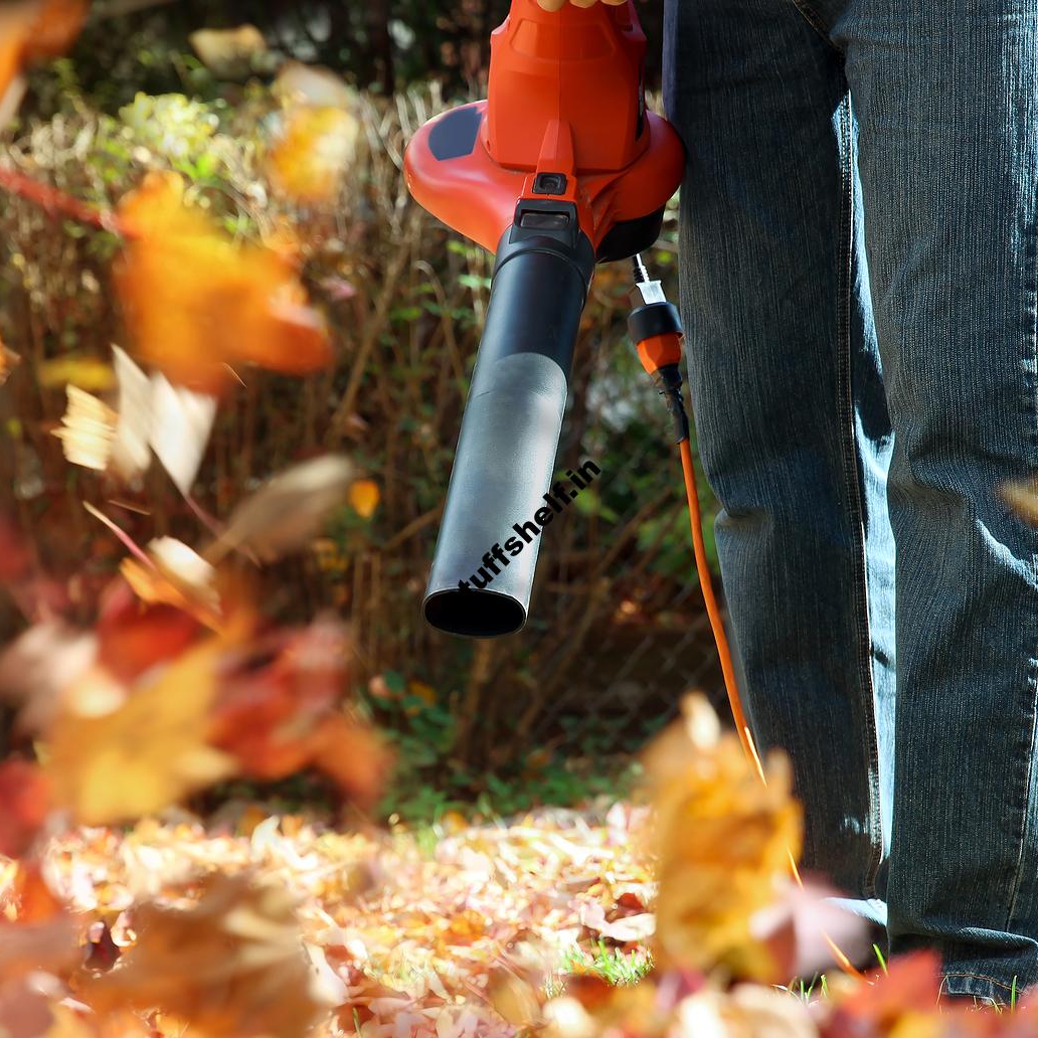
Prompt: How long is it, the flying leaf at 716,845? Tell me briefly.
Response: The longest side of the flying leaf at 716,845 is approximately 0.112 metres.

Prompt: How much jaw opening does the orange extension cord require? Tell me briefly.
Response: The true width of the orange extension cord is 0.008 metres.

